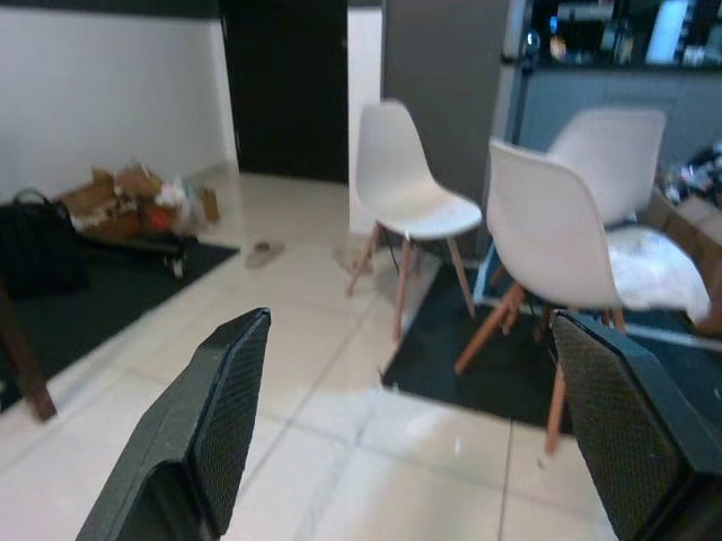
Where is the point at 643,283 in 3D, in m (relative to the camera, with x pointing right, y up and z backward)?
(0.593, -0.039, -0.943)

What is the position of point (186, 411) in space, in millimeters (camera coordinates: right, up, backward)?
(-28, -24, -73)

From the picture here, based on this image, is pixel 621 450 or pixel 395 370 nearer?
pixel 621 450

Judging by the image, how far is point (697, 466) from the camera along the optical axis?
6.3 cm

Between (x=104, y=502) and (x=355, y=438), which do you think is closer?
(x=104, y=502)

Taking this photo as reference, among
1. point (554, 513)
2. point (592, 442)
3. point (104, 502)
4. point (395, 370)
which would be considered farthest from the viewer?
point (395, 370)

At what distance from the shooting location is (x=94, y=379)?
124.1 centimetres

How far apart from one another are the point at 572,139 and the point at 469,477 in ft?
2.62

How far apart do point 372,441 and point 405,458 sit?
0.276 ft

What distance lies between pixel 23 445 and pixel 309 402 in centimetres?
66.8

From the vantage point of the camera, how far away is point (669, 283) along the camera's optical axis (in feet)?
3.10

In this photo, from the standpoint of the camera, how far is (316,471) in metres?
0.97

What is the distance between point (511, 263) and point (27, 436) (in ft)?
3.97

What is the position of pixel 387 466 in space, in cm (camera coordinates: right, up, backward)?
(6.1, -43.5, -98.1)

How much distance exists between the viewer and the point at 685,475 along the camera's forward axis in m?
0.06

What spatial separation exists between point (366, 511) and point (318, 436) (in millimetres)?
212

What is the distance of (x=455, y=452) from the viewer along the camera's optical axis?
1008 mm

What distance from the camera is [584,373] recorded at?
0.308 ft

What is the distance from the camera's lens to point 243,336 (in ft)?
0.30

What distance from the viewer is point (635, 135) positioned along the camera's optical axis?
109.3 centimetres

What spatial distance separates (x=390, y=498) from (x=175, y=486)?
3.142 ft

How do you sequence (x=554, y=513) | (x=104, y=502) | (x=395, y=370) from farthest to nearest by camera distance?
(x=395, y=370), (x=554, y=513), (x=104, y=502)

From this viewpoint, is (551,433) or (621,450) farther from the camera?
(551,433)
